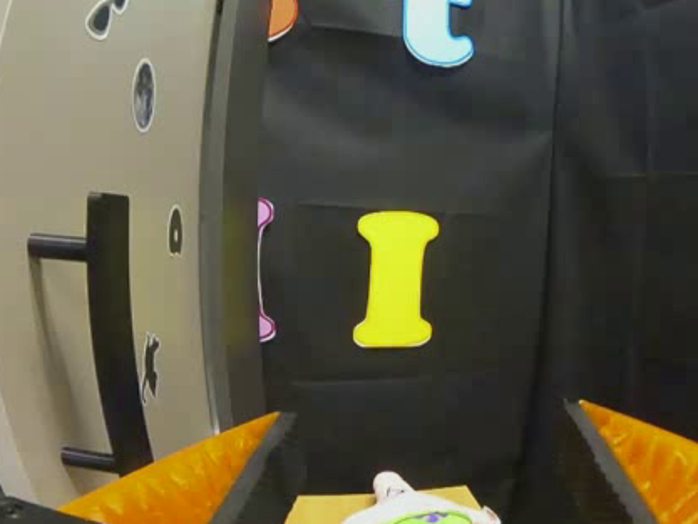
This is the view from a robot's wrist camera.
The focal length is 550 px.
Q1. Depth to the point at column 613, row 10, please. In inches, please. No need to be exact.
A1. Looks like 16 inches.

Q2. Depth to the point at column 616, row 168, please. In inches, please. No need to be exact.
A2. Looks like 16 inches.

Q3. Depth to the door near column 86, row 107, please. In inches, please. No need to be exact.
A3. Looks like 4 inches.

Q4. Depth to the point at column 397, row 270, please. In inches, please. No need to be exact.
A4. Looks like 18 inches.

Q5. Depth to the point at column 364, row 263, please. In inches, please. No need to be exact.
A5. Looks like 18 inches.

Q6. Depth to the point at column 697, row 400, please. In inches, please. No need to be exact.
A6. Looks like 13 inches.

